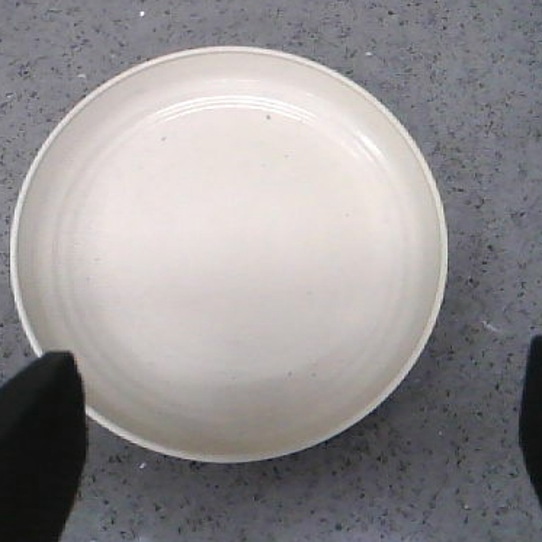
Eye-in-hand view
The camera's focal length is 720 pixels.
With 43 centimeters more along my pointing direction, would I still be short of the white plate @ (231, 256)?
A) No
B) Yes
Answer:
A)
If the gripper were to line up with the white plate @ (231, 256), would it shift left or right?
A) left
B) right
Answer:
A)
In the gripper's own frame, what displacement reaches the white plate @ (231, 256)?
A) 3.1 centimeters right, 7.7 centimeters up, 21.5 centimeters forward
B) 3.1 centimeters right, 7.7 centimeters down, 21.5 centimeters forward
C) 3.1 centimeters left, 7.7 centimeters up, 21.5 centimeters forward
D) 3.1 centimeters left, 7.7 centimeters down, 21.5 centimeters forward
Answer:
D)
